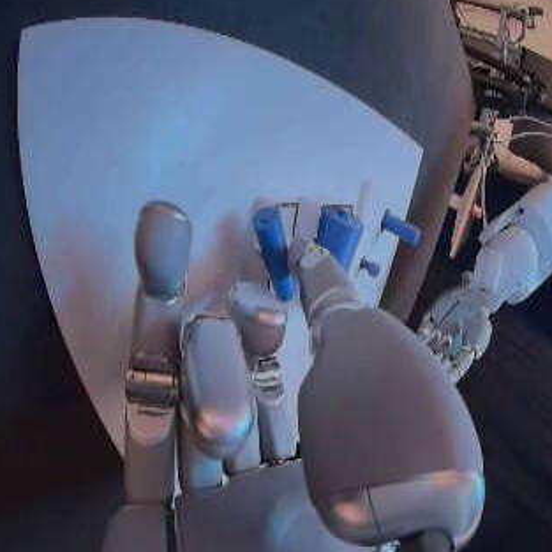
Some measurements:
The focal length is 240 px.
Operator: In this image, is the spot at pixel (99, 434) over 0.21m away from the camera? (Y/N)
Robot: N
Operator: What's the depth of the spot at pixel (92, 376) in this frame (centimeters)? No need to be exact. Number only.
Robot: 9
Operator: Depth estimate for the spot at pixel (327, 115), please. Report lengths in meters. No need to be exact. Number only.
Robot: 0.15
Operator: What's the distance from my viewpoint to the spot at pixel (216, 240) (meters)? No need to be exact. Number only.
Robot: 0.13
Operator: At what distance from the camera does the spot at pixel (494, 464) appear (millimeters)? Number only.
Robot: 562
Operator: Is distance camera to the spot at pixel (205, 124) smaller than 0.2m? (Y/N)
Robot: Y
